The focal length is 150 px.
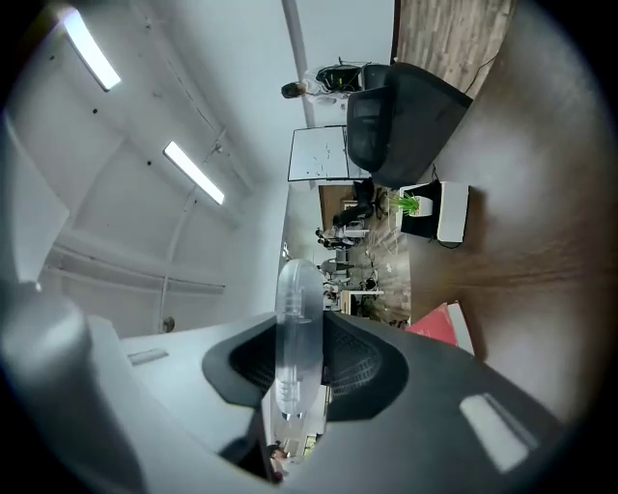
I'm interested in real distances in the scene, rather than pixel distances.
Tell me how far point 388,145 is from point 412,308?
0.675 m

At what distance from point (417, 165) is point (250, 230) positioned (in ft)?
11.115

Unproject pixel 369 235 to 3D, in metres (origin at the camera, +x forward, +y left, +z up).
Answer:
(3.786, -1.608, 0.199)

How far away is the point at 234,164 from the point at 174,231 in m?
1.812

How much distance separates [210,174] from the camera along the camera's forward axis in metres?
2.385

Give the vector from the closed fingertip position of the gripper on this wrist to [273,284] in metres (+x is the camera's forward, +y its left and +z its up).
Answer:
(2.740, 0.724, -0.776)

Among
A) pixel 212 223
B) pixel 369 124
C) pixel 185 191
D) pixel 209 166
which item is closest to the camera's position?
pixel 369 124

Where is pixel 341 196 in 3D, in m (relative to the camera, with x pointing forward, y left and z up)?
(4.325, -0.967, 1.446)

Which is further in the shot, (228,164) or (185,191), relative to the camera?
(228,164)

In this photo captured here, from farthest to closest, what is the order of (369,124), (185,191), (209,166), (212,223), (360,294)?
(360,294) > (212,223) > (209,166) > (185,191) > (369,124)

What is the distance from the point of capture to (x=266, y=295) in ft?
9.129

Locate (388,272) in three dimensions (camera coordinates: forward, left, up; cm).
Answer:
(244.6, -143.3, -53.5)

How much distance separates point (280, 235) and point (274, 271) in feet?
2.593

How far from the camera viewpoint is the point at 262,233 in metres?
3.240

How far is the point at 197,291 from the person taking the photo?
2.254 m

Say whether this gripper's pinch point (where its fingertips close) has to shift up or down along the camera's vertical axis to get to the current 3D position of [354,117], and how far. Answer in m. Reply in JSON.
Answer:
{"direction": "up", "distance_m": 0.542}

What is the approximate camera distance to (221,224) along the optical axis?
297.3 centimetres

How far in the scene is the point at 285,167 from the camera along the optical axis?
325.5cm

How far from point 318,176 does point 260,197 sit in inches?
83.72

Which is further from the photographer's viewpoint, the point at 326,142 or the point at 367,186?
the point at 367,186

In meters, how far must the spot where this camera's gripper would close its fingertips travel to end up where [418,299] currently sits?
0.577

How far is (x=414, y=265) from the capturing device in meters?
0.505

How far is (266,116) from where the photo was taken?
2058 mm

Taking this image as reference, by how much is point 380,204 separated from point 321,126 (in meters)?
1.893

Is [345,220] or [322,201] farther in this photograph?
[322,201]

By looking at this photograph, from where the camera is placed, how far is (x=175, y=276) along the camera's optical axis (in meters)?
1.734

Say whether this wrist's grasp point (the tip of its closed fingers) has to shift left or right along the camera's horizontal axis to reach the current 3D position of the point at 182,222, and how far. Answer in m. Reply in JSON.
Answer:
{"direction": "left", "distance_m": 1.828}
